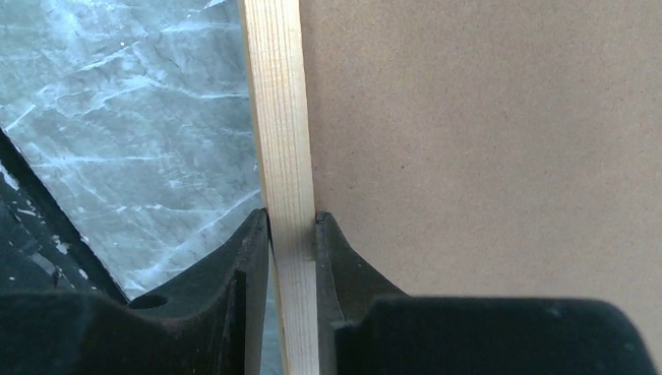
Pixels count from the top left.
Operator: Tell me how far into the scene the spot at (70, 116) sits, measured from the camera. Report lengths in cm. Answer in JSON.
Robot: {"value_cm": 18.0}
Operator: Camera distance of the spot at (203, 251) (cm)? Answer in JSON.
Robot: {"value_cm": 21.5}
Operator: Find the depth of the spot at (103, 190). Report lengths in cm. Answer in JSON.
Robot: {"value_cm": 19.5}
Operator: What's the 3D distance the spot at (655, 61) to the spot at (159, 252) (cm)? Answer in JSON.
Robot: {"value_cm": 23.4}
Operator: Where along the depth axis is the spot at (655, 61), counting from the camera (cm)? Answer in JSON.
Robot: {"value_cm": 18.4}
